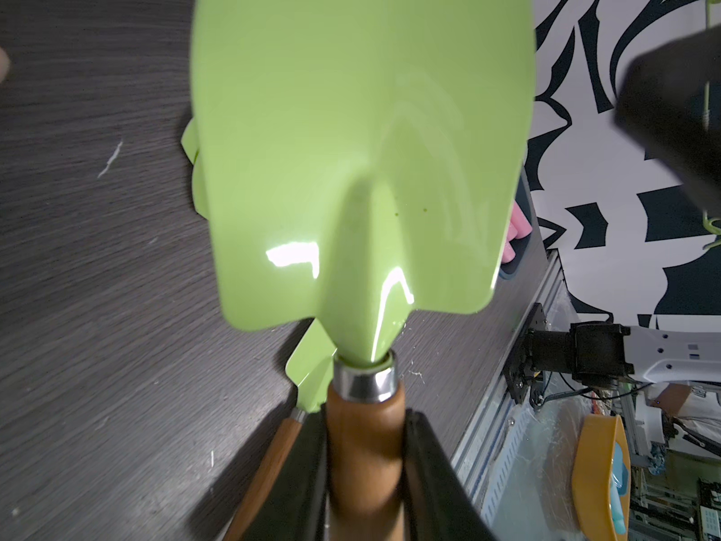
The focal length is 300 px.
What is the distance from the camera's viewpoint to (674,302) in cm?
62.3

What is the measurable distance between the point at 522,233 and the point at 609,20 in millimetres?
437

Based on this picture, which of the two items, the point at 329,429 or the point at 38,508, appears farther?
the point at 38,508

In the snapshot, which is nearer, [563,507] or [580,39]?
[580,39]

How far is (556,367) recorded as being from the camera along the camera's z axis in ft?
1.600

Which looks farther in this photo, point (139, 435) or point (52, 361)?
point (139, 435)

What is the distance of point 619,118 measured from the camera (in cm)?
6.9

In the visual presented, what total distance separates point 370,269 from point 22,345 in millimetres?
174

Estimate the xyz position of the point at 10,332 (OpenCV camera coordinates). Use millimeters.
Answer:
(-155, 26, 134)

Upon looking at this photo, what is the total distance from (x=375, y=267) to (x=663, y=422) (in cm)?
151.7

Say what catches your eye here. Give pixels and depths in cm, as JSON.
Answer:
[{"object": "green shovel", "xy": [364, 164], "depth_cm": 5.6}]

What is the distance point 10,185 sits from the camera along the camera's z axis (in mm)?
136

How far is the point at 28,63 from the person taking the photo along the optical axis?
0.142 meters

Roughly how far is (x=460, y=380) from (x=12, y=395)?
38.4 cm

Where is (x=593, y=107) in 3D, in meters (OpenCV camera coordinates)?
(0.449, -0.294, 0.574)

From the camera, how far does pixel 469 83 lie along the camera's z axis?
5.3 centimetres

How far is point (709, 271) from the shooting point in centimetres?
56.9

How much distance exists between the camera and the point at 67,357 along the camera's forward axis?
5.73 inches
